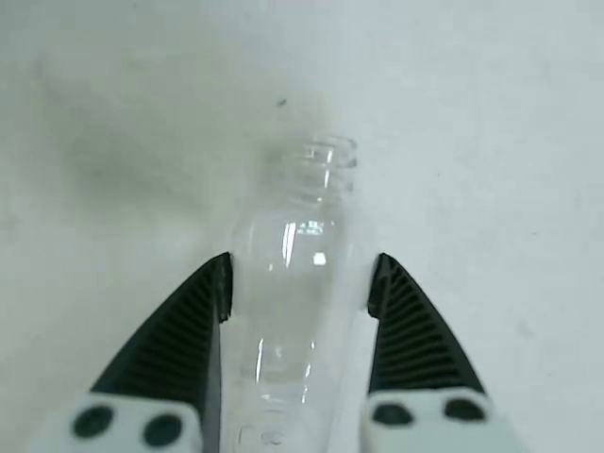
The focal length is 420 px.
Q: How far from the camera would you say the spot at column 34, row 401 is?
A: 17.0 centimeters
Q: closer to camera: the spot at column 81, row 172 or the spot at column 400, row 410?
A: The spot at column 400, row 410
Q: how far away is the spot at column 360, row 176 from the camera in this shot
A: 13.8 centimeters
Q: Along the viewing direction, how far away is the spot at column 342, row 248?
A: 14.5 centimeters
Q: what depth is the spot at column 25, row 38 at
A: 11.9 centimeters
